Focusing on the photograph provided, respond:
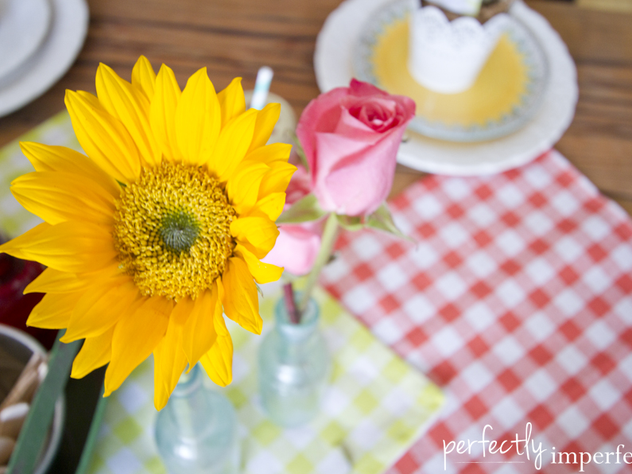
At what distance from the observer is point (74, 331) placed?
0.22 metres

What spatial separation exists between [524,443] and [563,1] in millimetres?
630

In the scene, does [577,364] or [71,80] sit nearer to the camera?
[577,364]

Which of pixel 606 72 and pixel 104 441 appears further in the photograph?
pixel 606 72

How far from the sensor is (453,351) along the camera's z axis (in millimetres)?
531

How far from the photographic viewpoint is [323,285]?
56 cm

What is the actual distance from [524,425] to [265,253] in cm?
38

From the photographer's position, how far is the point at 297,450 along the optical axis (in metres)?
0.47

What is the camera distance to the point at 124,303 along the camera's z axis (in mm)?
248

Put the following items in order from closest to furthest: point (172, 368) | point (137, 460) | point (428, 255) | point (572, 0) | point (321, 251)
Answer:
point (172, 368) → point (321, 251) → point (137, 460) → point (428, 255) → point (572, 0)

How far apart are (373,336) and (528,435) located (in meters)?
0.17

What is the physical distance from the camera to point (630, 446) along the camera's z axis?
1.61 ft

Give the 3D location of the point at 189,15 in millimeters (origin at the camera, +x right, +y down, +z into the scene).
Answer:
(-170, -298, 710)

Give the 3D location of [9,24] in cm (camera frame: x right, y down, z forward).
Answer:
(-37, -25, 62)

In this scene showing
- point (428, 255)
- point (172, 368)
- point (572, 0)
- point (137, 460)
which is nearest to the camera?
point (172, 368)

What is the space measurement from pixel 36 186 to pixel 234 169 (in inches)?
3.5

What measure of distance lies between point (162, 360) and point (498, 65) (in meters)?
0.60

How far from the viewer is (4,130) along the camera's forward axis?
23.8 inches

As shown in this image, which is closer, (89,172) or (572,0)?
(89,172)

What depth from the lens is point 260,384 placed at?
0.48m

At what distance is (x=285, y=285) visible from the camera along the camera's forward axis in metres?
0.34

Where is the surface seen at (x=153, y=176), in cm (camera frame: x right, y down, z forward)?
(-8, -3, 27)

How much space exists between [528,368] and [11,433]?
45 cm
